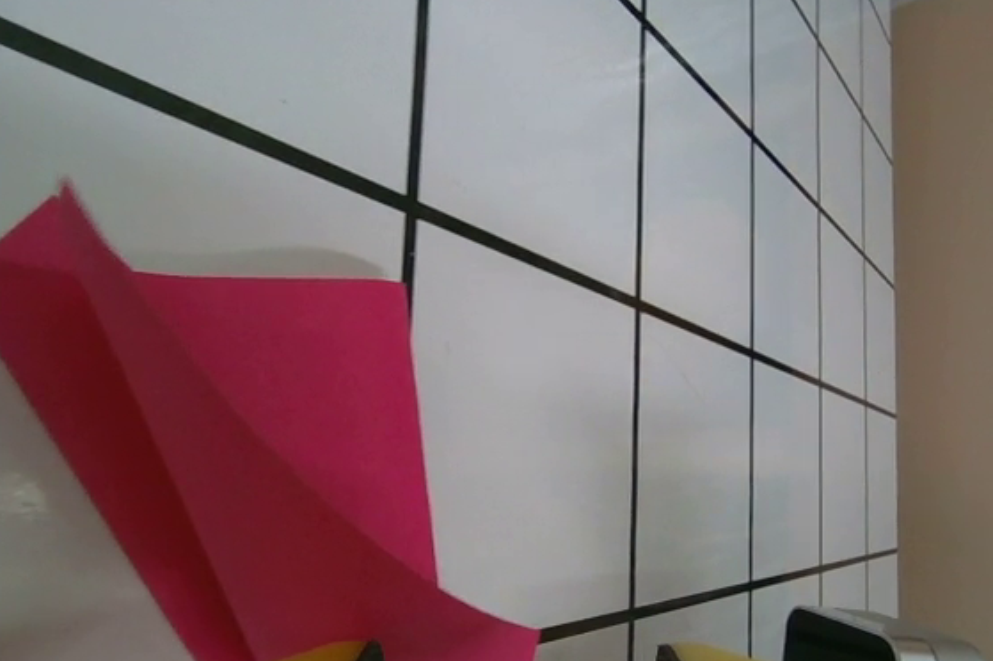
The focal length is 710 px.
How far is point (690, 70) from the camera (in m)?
0.269
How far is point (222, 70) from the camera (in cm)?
12.2
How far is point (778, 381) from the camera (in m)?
0.334
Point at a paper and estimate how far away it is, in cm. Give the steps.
Position in the image: (302, 457)
Opposite edges: (157, 596), (419, 429)
Size in the image = sqrt((419 - 157)**2 + (596 - 429)**2) = 311 px
True size ~ 6.1 cm
Depth = focal length * true size / size in the image = 710 * 6.1 / 311 = 13.9 cm
